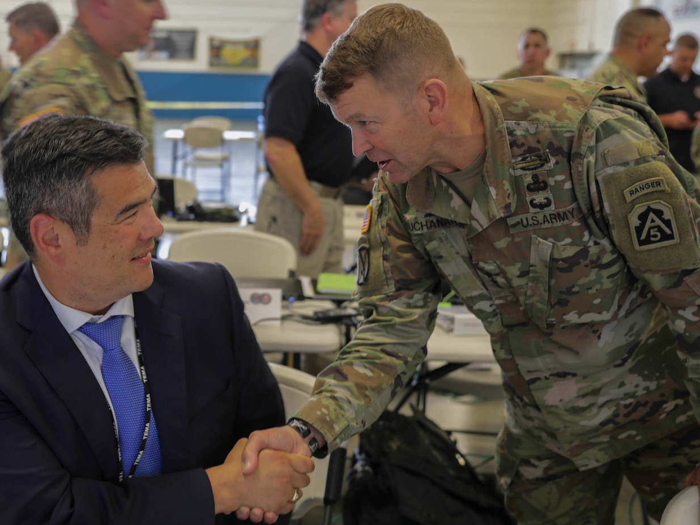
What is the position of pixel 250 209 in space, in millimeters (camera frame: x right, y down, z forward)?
(-622, -333, 4624)

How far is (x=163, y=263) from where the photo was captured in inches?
58.1

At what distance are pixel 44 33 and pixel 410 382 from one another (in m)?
3.11

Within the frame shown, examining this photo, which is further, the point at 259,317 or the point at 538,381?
the point at 259,317

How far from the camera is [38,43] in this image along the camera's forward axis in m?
4.37

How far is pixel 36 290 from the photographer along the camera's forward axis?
1.29 m

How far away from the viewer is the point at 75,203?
1.22 m

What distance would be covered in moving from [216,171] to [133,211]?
30.1 ft

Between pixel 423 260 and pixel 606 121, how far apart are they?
1.41 feet

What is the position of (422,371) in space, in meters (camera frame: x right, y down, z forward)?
(0.27, 0.40, 2.78)

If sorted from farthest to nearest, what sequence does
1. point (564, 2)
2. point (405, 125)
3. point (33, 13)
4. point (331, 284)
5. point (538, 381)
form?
point (564, 2)
point (33, 13)
point (331, 284)
point (538, 381)
point (405, 125)

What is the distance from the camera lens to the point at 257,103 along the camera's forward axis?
13.0 metres

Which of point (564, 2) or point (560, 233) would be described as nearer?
point (560, 233)

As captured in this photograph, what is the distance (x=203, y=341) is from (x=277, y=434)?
24cm

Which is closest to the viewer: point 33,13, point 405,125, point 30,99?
point 405,125

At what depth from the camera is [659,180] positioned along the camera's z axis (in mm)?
1220

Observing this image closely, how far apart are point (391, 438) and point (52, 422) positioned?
117 cm

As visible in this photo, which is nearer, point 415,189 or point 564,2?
point 415,189

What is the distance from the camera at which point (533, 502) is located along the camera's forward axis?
1636mm

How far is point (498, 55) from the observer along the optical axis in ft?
40.4

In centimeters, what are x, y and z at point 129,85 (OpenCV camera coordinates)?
(-70, -56, 233)

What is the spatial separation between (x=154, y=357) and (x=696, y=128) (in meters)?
2.55

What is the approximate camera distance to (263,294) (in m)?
2.41
